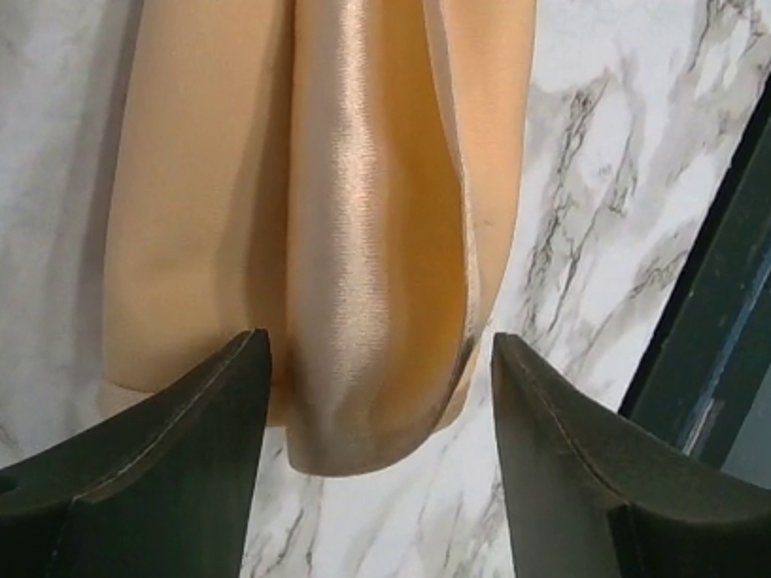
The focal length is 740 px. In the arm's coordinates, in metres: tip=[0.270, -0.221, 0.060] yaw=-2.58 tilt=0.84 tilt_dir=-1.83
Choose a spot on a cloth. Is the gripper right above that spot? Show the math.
Cloth: pixel (316, 191)
Where the gripper would land: (379, 349)
Gap right in the image ≈ -0.006 m
Gap up in the image ≈ 0.031 m
Image right, in the arm's axes = (cos(yaw), sin(yaw)) = (cos(-2.58), sin(-2.58)) = (-0.846, -0.533)
Image up, in the arm's axes = (-sin(yaw), cos(yaw)) = (0.533, -0.846)
Move = gap right * image right + gap up * image up = -0.006 * (-0.846, -0.533) + 0.031 * (0.533, -0.846) = (0.022, -0.023) m
Goal = tip + move = (0.270, -0.221) + (0.022, -0.023) = (0.292, -0.244) m
Distance to move = sqrt(0.022^2 + (-0.023)^2) = 0.032 m
Lined up (within 0.02 m)? 0.032 >= 0.02, so no
